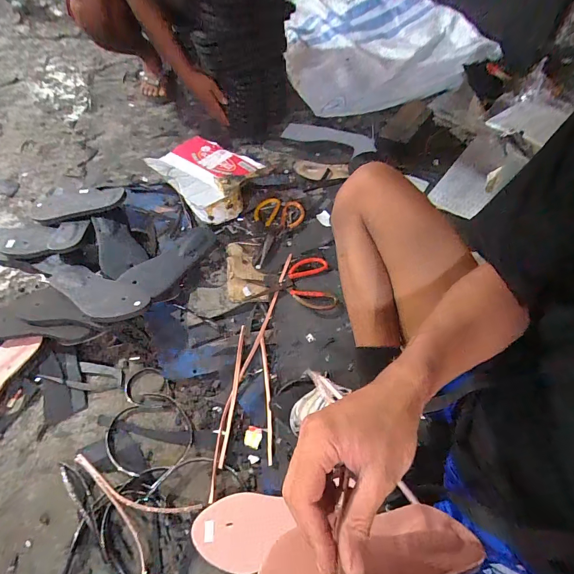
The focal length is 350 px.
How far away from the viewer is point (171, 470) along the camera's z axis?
544 mm

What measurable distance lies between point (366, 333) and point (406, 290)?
0.082m

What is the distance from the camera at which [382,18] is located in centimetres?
147.6

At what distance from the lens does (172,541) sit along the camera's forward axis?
50.0 cm

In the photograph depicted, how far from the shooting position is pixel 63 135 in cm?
100.3

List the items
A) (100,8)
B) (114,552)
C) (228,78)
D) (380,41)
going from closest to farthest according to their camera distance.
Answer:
(114,552) < (100,8) < (228,78) < (380,41)

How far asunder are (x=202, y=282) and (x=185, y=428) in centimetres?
29.3

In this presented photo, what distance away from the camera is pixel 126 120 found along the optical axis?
41.83 inches

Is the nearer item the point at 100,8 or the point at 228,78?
the point at 100,8

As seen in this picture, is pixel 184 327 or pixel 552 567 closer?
pixel 552 567

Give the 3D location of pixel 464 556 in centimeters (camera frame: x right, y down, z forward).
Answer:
(15.5, 23.5, 30.2)

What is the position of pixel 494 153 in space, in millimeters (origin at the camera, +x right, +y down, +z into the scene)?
(477, -307, 793)

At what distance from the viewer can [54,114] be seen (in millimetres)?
1079

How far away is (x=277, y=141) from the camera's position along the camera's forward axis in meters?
0.977

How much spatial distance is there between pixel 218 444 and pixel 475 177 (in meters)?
0.811

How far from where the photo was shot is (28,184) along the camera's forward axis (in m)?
0.908

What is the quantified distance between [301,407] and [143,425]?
279mm

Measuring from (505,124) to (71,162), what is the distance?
1034 mm

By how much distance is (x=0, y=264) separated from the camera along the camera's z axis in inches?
30.22

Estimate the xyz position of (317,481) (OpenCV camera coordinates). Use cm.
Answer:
(2.1, 13.1, 23.4)

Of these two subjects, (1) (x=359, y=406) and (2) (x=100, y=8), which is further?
(2) (x=100, y=8)

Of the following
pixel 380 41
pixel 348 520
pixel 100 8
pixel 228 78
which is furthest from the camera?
pixel 380 41

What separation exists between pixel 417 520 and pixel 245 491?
0.916ft
